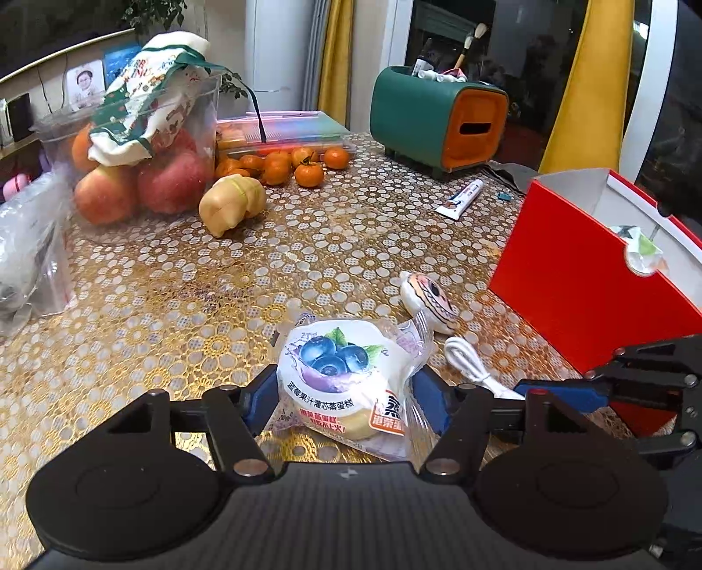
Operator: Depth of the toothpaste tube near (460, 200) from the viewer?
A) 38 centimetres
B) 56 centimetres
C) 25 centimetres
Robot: A) 38 centimetres
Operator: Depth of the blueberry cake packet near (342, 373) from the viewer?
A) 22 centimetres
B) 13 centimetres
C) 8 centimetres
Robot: B) 13 centimetres
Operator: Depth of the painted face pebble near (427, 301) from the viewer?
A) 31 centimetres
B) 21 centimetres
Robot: B) 21 centimetres
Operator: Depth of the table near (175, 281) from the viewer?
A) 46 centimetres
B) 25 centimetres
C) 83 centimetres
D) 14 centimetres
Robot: B) 25 centimetres
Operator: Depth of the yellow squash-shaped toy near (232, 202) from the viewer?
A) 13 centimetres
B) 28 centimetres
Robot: B) 28 centimetres
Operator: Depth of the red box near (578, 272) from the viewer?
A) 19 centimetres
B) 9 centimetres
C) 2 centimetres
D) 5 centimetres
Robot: A) 19 centimetres
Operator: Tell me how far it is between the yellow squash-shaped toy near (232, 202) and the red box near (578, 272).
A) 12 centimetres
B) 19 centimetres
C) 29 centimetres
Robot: C) 29 centimetres
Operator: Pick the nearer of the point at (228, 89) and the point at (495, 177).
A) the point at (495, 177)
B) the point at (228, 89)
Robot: A) the point at (495, 177)
